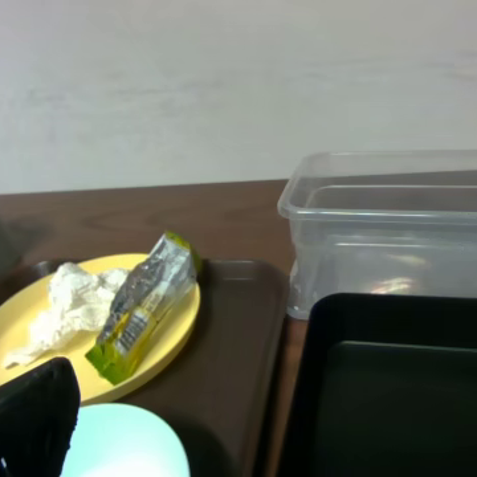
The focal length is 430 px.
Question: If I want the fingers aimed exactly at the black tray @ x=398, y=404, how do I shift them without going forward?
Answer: Shift 3 inches right and 6 inches down.

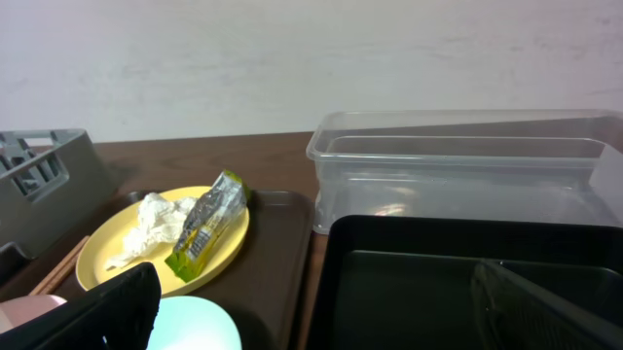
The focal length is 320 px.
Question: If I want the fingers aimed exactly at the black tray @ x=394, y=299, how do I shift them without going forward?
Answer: Shift 3 inches right and 6 inches down.

